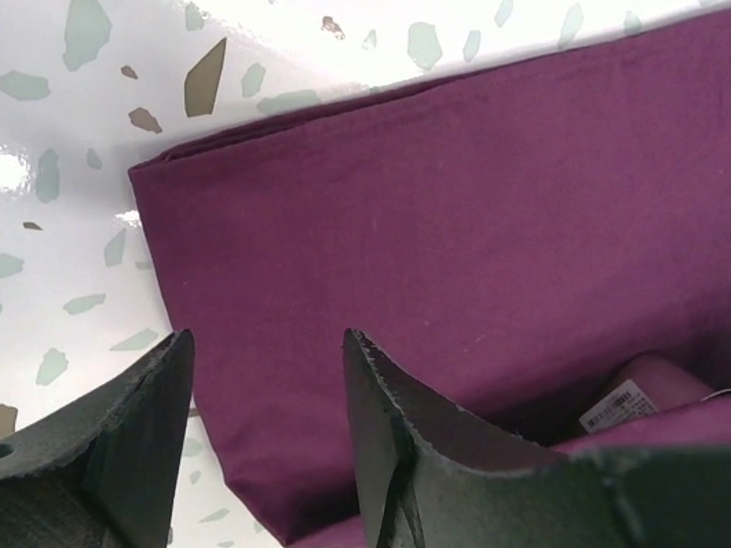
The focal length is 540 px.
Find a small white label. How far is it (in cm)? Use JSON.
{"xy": [625, 404], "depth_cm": 30.5}
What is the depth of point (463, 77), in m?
0.201
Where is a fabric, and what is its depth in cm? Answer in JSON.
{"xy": [518, 225], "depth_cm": 23.7}
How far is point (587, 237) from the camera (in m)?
0.254
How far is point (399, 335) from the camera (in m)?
0.246
